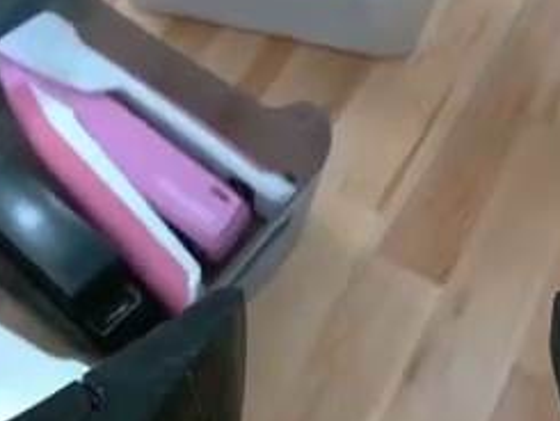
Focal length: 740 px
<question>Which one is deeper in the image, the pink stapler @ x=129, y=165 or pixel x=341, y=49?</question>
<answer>Pixel x=341, y=49</answer>
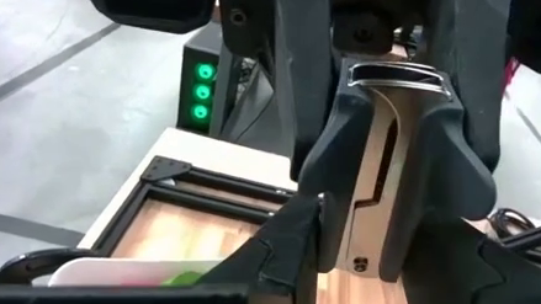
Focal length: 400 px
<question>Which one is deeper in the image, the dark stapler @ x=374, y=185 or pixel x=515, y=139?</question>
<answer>Pixel x=515, y=139</answer>
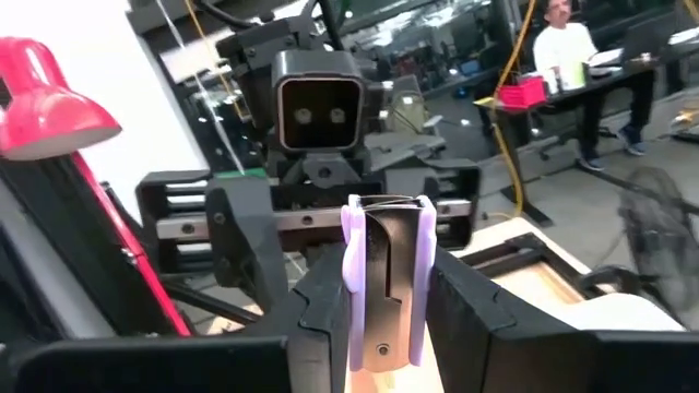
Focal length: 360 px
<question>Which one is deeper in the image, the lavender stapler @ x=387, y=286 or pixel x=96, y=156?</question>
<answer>Pixel x=96, y=156</answer>
